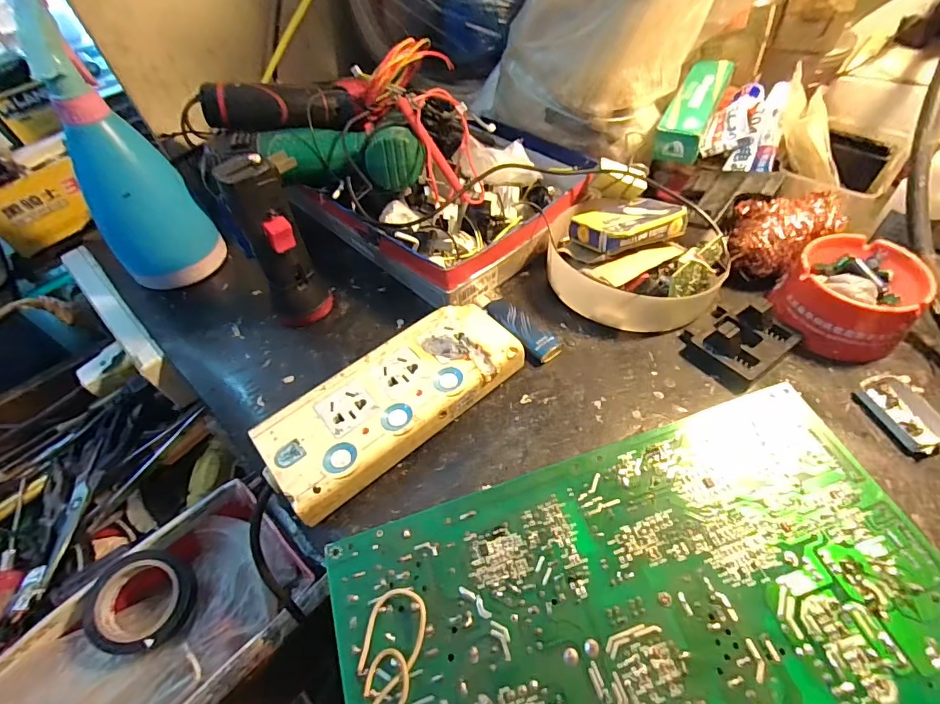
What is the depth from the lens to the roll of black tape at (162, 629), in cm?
32.3
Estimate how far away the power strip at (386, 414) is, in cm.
30.9
